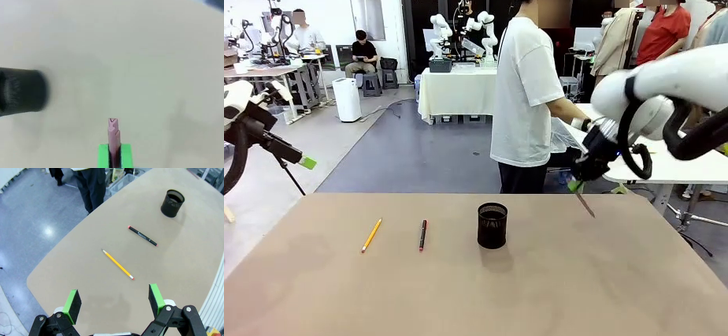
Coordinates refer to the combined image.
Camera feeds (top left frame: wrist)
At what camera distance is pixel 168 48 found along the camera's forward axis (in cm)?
29.1

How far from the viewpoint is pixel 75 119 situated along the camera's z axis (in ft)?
1.14

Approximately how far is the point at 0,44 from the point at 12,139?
0.22 meters

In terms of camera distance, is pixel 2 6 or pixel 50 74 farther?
pixel 2 6

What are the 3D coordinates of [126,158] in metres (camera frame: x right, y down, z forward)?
(0.010, 0.048, 0.126)

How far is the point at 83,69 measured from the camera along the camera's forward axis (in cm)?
34.1

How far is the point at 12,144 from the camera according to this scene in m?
0.41

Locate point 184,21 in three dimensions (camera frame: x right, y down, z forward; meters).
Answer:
(0.105, -0.094, 0.281)

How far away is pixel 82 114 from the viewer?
1.123 ft

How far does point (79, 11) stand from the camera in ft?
1.13

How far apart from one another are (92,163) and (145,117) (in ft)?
0.41

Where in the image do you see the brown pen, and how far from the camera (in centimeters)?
[113,129], 13.3 centimeters

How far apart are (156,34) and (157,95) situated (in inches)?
3.61

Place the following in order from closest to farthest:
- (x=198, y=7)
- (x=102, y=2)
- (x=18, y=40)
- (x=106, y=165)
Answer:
(x=106, y=165)
(x=198, y=7)
(x=102, y=2)
(x=18, y=40)

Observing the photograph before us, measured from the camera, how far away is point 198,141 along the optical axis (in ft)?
0.89

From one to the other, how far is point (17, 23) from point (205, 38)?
1.214 ft

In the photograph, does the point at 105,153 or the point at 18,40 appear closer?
the point at 105,153

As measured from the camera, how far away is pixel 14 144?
406 mm
